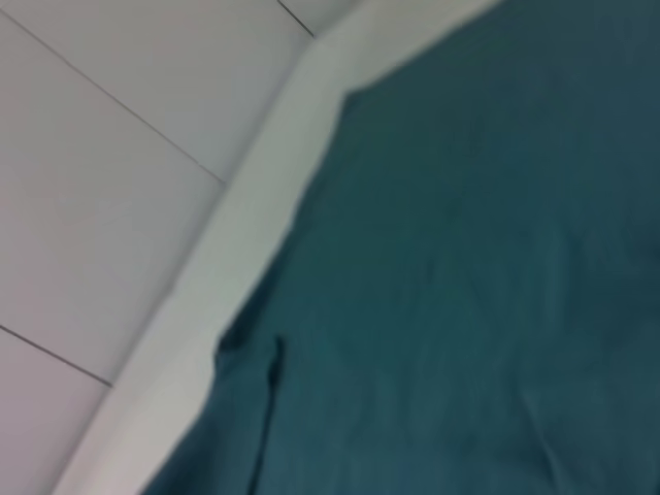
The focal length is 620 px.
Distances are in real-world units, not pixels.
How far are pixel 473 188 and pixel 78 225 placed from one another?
2.132 ft

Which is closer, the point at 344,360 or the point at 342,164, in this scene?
the point at 344,360

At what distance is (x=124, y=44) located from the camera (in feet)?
3.308

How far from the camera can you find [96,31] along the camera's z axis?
38.63 inches

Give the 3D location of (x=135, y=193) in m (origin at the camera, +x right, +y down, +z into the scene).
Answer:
(-0.313, -0.089, 0.984)

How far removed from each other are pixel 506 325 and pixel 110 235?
2.400ft

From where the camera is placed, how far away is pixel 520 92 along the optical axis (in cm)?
52.8

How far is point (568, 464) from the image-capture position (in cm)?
28.8

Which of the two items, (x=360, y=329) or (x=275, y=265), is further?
(x=275, y=265)

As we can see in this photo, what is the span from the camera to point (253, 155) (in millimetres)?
1075

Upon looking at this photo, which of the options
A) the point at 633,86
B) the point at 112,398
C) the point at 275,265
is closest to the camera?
the point at 633,86

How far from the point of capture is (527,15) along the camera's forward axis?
1.978ft

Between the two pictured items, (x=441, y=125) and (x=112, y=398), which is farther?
(x=112, y=398)

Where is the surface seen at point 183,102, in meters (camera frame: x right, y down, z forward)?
(-0.258, -0.249, 1.061)

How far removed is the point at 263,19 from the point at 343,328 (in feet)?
2.824

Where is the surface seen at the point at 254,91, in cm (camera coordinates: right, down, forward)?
(-15.0, -29.3, 115.7)

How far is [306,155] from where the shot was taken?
86.1cm

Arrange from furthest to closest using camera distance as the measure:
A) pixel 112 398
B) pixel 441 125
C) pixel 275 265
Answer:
1. pixel 112 398
2. pixel 275 265
3. pixel 441 125

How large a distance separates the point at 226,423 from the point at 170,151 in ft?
1.985

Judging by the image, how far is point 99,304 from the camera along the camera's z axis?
925mm

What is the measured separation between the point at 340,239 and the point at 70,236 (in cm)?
49.3

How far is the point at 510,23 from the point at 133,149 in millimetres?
620

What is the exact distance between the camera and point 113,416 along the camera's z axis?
822mm
